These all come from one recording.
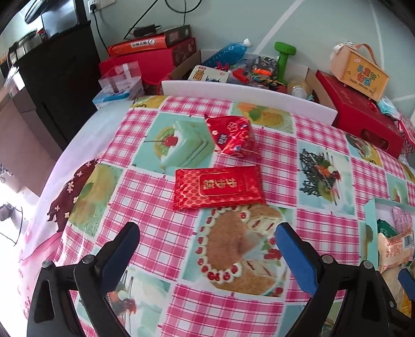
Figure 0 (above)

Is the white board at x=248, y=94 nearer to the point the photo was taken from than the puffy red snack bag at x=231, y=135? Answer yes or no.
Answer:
No.
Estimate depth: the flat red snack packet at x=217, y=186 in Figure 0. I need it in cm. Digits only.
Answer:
20.9
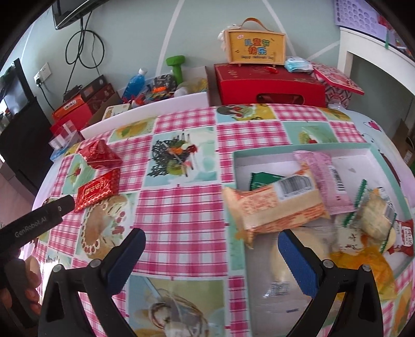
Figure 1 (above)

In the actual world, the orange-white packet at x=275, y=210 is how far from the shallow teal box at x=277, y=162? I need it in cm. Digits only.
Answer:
12.0
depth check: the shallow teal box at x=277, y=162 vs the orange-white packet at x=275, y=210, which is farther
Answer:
shallow teal box
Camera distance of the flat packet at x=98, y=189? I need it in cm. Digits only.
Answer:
23.4
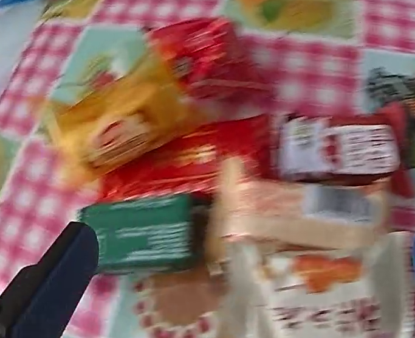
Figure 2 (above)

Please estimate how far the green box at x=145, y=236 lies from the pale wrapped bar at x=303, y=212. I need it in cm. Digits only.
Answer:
8.5
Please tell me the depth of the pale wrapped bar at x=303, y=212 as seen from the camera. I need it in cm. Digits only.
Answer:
18.0
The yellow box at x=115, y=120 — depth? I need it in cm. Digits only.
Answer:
21.2
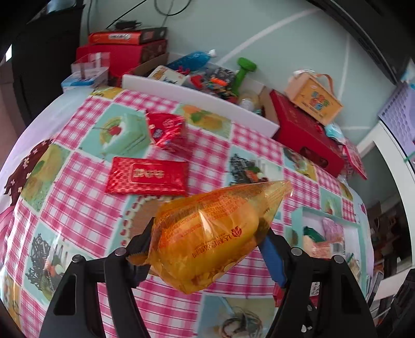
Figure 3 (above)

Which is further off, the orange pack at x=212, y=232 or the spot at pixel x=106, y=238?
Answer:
spot at pixel x=106, y=238
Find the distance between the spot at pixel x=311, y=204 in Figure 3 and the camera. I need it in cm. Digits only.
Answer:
29.5
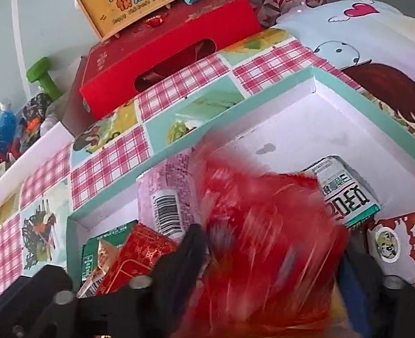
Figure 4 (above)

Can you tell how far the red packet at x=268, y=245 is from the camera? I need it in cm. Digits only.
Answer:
9.0
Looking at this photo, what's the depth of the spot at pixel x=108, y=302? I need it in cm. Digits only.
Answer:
8.1
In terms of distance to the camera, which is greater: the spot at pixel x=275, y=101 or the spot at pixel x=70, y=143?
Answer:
spot at pixel x=70, y=143
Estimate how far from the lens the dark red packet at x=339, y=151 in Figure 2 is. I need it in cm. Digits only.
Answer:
20.7
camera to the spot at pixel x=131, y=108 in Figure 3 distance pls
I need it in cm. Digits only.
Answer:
25.7
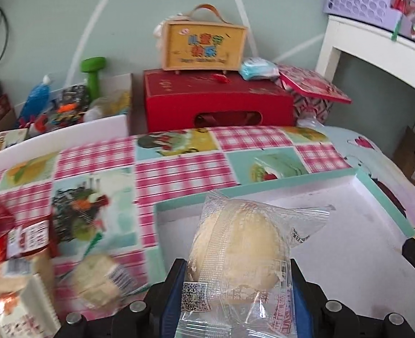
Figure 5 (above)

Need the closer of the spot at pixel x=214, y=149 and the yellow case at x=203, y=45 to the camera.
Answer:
spot at pixel x=214, y=149
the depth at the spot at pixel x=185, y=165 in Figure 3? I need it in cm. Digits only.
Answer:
23.6
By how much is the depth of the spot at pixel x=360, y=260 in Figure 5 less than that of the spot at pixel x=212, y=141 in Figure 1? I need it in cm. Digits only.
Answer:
7.7
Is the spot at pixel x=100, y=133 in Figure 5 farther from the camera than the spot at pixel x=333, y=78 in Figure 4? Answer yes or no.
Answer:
Yes.
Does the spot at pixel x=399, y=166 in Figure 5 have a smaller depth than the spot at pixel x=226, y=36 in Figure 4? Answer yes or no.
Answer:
No.
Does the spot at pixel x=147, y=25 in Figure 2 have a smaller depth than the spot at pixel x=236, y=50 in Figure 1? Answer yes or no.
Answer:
Yes.
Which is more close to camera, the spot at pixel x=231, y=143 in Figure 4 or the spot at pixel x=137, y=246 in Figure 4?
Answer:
spot at pixel x=137, y=246 in Figure 4
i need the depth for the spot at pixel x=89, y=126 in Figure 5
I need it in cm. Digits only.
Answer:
33.5
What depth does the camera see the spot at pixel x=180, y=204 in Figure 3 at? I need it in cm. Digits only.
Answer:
9.7
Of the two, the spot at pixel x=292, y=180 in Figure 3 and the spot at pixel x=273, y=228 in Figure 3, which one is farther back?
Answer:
spot at pixel x=292, y=180 in Figure 3
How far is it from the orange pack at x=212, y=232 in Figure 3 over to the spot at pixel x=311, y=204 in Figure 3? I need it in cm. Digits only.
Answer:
31.7
